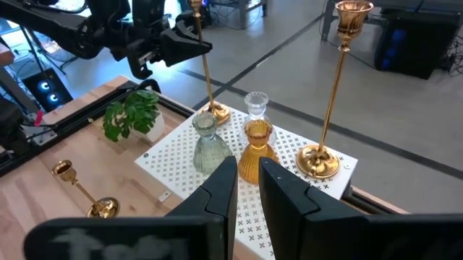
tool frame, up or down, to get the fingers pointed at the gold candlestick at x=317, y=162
Move the gripper down.

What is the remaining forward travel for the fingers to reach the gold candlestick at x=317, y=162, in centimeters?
Estimated 23.1cm.

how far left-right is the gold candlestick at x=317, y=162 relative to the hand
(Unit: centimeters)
Around 12.6cm to the right.

